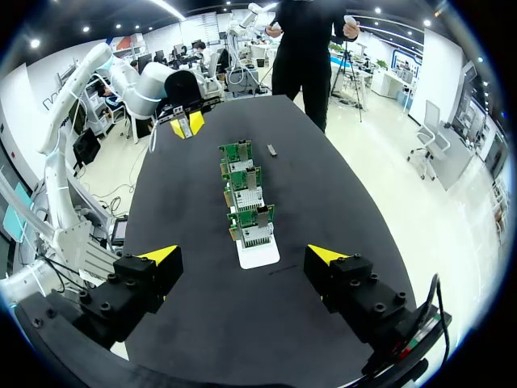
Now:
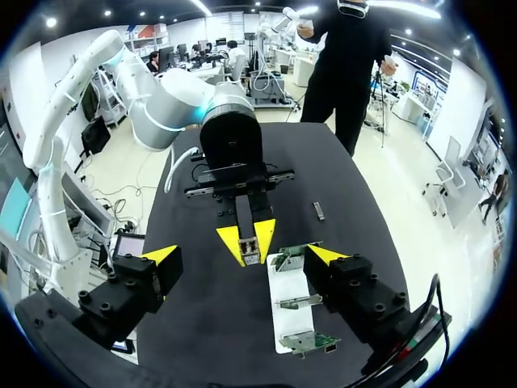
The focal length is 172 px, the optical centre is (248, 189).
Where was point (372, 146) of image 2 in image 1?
[351, 122]
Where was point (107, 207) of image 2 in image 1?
[104, 207]
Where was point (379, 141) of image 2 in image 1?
[357, 116]
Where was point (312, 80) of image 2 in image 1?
[276, 63]
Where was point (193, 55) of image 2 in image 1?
[170, 59]
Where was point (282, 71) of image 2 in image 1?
[258, 65]
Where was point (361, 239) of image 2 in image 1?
[314, 167]
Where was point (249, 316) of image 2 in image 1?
[213, 232]
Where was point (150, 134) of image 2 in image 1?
[138, 105]
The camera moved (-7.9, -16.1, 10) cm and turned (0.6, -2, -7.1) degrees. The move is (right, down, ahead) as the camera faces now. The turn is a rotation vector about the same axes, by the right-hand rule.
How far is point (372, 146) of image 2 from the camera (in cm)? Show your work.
Match in image 1: (351, 122)
Lens distortion: too large to triangulate
Depth by eye ≈ 188.1 cm
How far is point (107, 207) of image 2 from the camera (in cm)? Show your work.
Match in image 1: (104, 207)
Lens distortion: too large to triangulate
Depth by eye ≈ 133.5 cm
